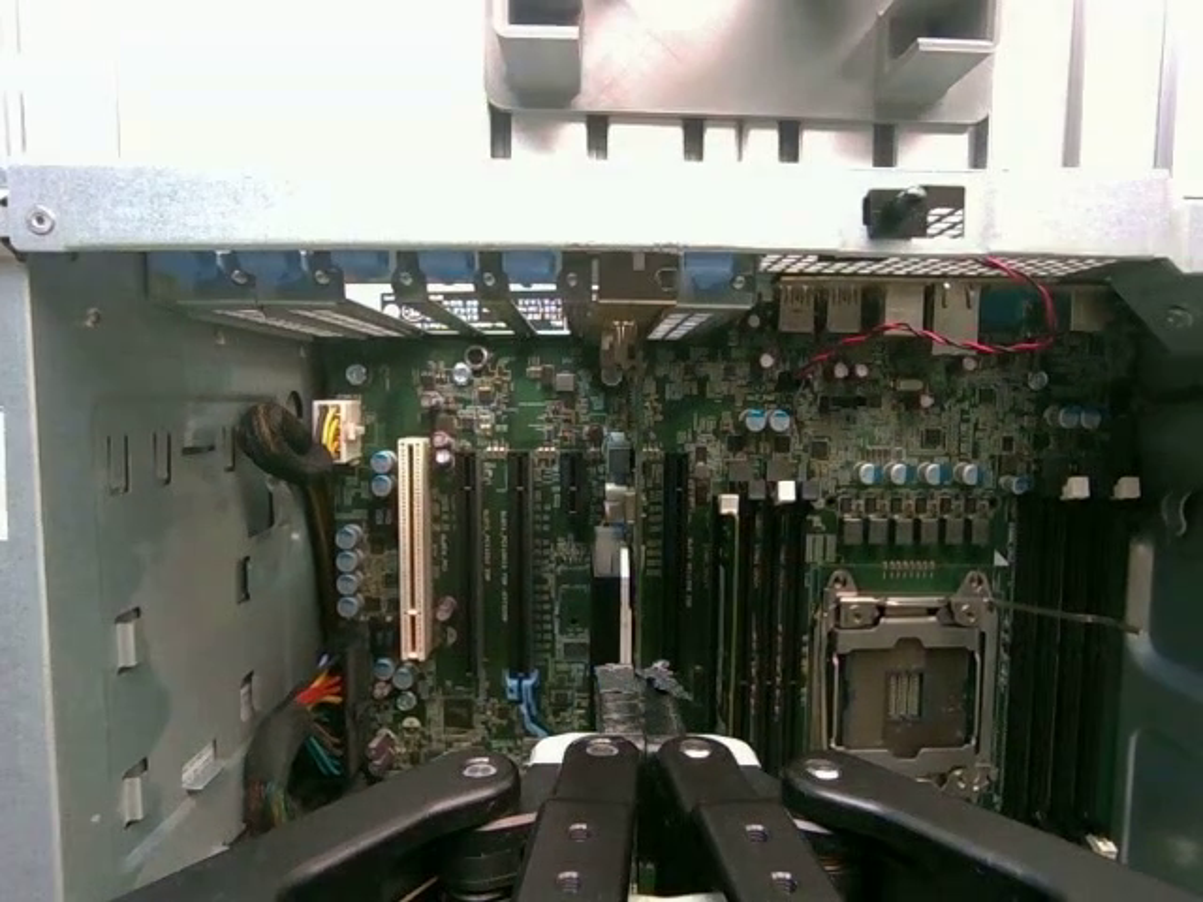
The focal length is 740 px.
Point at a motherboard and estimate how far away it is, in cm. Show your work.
Pixel: (762, 521)
Edges: (339, 526), (1017, 547)
Span in the image = √((1017 − 339)² + (547 − 526)²) = 678 px
Real span ≈ 27.5 cm
Depth = focal length × real span ÷ span in the image = 740 × 27.5 ÷ 678 = 30.0 cm
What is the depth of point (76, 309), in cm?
15.8
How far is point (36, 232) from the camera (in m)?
0.140
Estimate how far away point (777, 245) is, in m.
0.142
